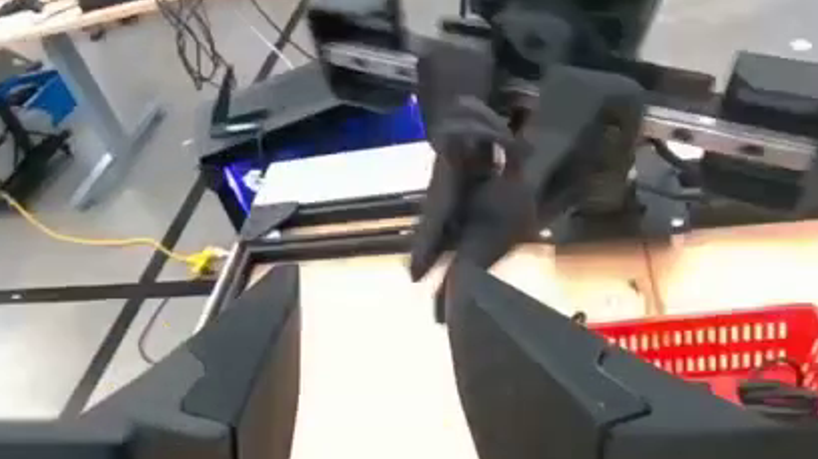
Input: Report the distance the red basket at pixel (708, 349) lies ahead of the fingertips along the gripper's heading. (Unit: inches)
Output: Something like 10.9 inches.
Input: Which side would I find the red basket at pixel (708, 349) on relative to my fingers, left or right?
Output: Pretty sure it's right.
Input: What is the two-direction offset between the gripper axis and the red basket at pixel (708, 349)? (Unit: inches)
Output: Move 9.9 inches right and 7.8 inches down.
